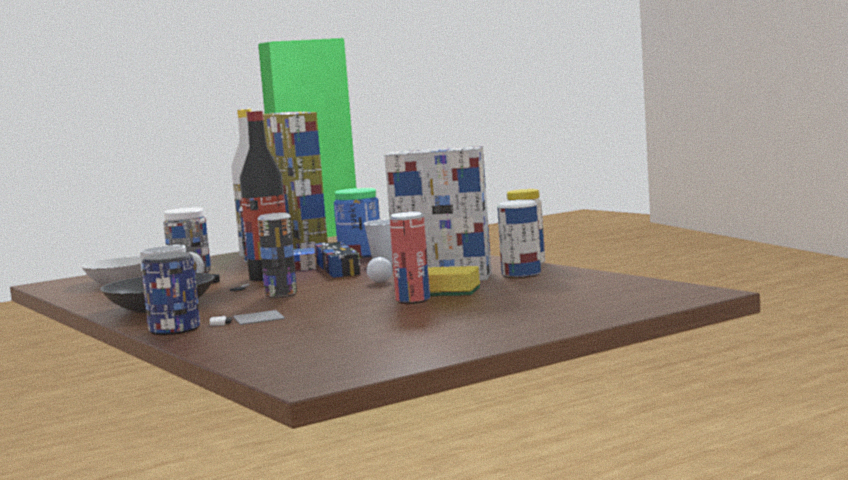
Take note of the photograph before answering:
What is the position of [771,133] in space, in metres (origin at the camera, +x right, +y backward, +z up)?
(1.807, -6.117, 0.554)

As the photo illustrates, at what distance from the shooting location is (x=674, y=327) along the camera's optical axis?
5.185ft

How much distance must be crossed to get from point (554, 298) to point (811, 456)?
1.49m

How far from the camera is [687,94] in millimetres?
6854

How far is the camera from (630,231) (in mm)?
7091

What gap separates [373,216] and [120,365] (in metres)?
2.54

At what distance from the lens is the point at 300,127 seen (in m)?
2.36

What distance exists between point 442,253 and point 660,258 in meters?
4.27

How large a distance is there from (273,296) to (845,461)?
1.66m

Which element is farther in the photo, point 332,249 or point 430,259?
point 332,249

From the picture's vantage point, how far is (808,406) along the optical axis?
3345mm

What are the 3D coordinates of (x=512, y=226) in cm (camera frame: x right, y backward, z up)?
(14.4, -191.4, 2.2)

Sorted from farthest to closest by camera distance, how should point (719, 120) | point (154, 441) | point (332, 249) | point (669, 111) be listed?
point (669, 111), point (719, 120), point (154, 441), point (332, 249)

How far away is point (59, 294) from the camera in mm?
2119

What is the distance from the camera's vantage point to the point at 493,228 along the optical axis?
7699 mm

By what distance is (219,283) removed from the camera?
6.914 ft

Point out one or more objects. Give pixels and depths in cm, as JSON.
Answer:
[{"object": "tile", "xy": [258, 317], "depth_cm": 175.1}, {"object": "sponge", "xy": [453, 280], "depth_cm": 181.4}]

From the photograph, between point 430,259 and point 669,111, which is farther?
point 669,111
